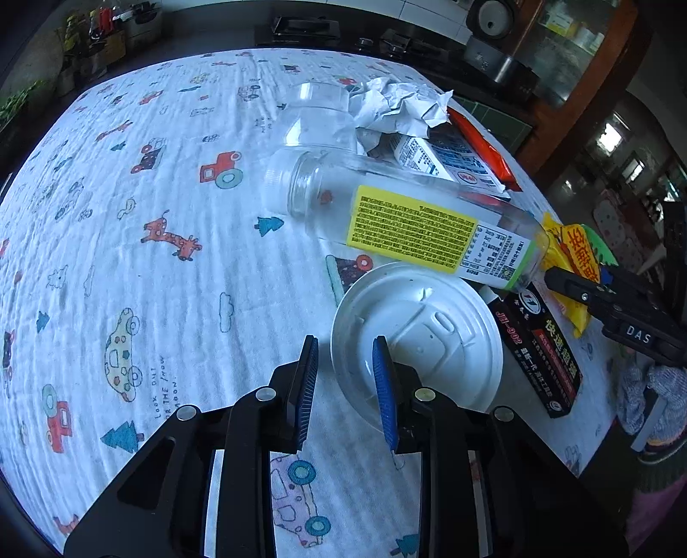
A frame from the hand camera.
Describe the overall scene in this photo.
A black two-fingered gripper reaches over a table covered with a white cloth printed with cartoon vehicles, trees and animals. Various pieces of packaging and litter, including a clear plastic bottle, a white lid, small boxes and wrappers, are gathered toward the right side of the table. A kitchen counter with a stove is visible in the background, and another gripper reaches in from the right.
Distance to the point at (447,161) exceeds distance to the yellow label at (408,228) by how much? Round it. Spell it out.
six centimetres
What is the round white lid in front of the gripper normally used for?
It is used to cover the top of a drink cup.
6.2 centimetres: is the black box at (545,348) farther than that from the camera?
yes
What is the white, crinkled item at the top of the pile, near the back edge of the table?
Crumpled paper
